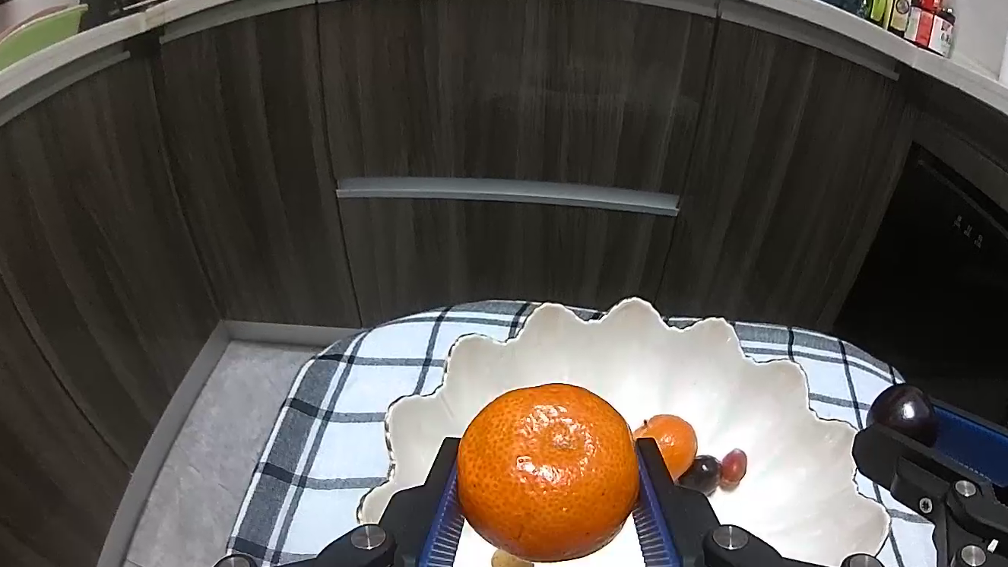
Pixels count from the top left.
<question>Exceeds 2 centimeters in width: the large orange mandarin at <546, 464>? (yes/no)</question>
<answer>yes</answer>
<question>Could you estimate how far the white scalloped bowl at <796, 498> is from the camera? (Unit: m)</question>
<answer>0.260 meters</answer>
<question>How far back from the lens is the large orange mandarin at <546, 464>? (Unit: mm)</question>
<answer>95 millimeters</answer>
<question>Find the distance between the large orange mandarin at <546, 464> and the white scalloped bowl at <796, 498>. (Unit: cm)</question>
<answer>24.4 centimeters</answer>
